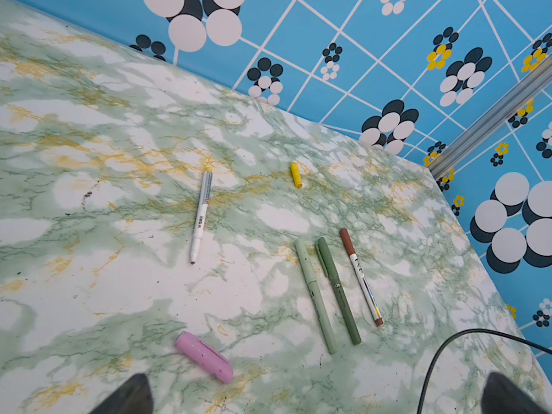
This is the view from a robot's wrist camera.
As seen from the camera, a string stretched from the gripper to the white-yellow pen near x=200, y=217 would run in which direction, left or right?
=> left
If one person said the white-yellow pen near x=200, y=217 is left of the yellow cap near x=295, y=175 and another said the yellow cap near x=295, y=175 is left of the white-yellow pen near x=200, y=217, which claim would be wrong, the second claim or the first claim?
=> the second claim
